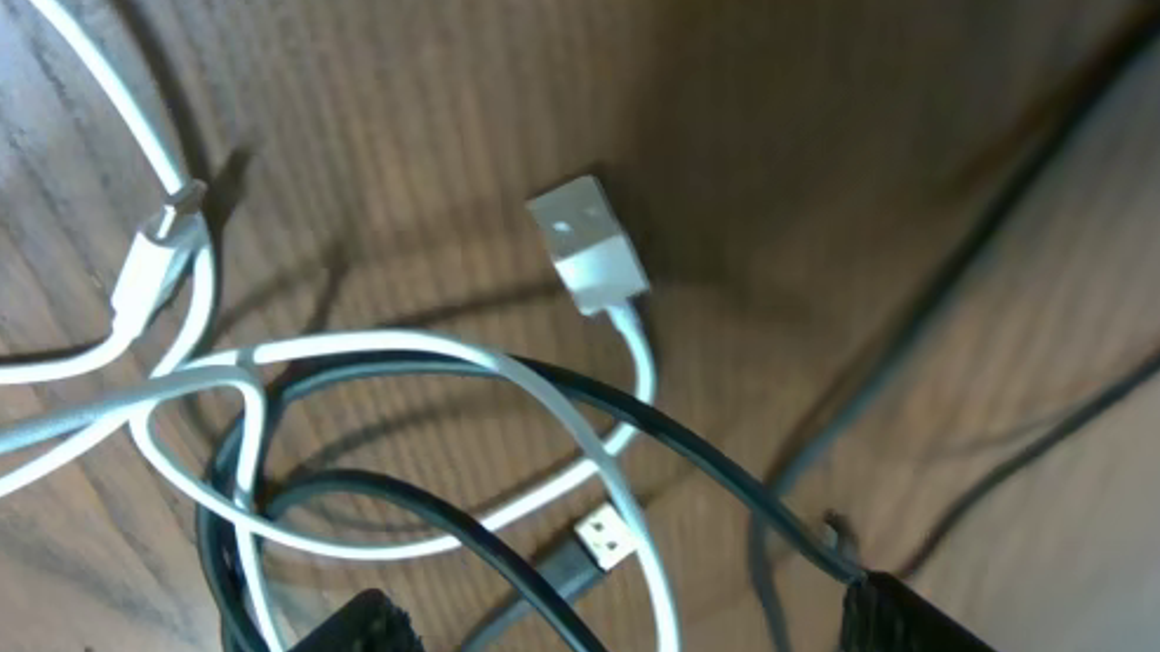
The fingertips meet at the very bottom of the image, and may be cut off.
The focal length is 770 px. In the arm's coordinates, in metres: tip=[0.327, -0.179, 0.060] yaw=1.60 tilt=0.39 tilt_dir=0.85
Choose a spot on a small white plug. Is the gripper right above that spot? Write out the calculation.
Small white plug: at (594, 255)
Spot straight below the gripper: (508, 297)
Error right in the image ≈ 0.015 m
Error up in the image ≈ 0.009 m
Image right, in the arm's axes = (cos(yaw), sin(yaw)) = (cos(1.60), sin(1.60)) = (-0.029, 1.000)
Image up, in the arm's axes = (-sin(yaw), cos(yaw)) = (-1.000, -0.029)
Move = error right × image right + error up × image up = 0.015 × (-0.029, 1.000) + 0.009 × (-1.000, -0.029) = (-0.009, 0.015) m
Goal = tip + move = (0.327, -0.179) + (-0.009, 0.015) = (0.318, -0.164) m
Distance to move = √((-0.009)² + 0.015²) = 0.017 m
Lined up (within 0.02 m)? 0.017 < 0.02, so yes
